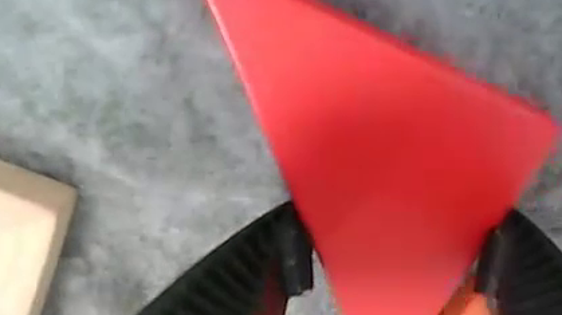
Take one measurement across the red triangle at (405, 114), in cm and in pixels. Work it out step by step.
True span ≈ 3.9 cm
Opposite edges: (280, 169), (483, 81)
Span in pixels = sqrt((483 - 280)^2 + (169 - 81)^2) = 221 px
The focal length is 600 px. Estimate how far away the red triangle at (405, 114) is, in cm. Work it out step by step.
Distance = focal length * true span / span in pixels = 600 * 3.9 / 221 = 10.6 cm
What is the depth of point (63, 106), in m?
0.111
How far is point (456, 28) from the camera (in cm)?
10.7
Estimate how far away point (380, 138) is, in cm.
10.6
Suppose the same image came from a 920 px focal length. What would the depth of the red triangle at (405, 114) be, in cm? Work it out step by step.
Distance = focal length * true span / span in pixels = 920 * 3.9 / 221 = 16.2 cm
